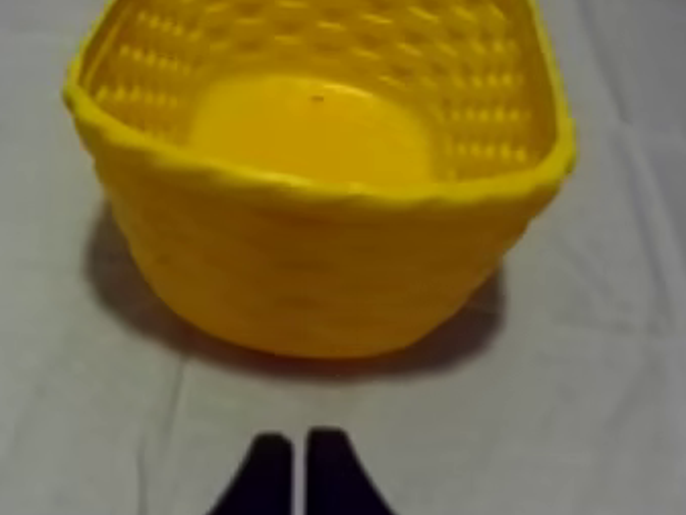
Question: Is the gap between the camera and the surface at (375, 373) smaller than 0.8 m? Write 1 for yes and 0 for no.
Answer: 1

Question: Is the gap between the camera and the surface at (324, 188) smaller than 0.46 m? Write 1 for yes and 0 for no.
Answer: 1

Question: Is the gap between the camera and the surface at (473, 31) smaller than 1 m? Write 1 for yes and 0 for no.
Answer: 1

